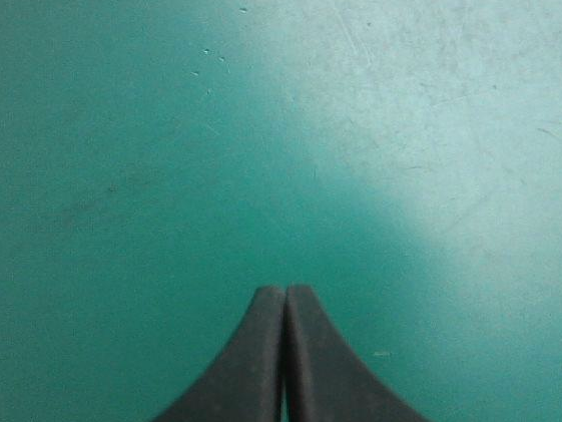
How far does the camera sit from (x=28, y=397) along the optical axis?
294mm

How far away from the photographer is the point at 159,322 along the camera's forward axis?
27.7 centimetres

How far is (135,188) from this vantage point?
0.28 metres

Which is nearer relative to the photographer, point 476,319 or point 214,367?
point 214,367

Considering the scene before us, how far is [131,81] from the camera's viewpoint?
27.6 centimetres

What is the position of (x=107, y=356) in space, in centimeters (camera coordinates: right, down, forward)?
(-9.7, 8.1, 28.4)

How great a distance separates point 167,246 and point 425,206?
13.9 cm

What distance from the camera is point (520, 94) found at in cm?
23.7

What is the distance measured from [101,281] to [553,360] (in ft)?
0.77

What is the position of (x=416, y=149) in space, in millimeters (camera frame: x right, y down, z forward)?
(68, -31, 247)

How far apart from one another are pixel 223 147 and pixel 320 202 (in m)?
0.06

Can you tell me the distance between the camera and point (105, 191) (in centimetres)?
28.1

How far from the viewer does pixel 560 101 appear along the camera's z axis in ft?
0.77

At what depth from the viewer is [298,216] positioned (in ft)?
0.85

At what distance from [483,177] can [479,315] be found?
6.7 centimetres

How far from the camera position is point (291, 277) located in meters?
0.26

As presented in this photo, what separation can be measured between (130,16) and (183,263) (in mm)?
141

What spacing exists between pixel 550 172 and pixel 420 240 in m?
0.07

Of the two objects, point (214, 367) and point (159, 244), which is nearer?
point (214, 367)

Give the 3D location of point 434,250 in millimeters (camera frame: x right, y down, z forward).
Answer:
(76, 19, 247)
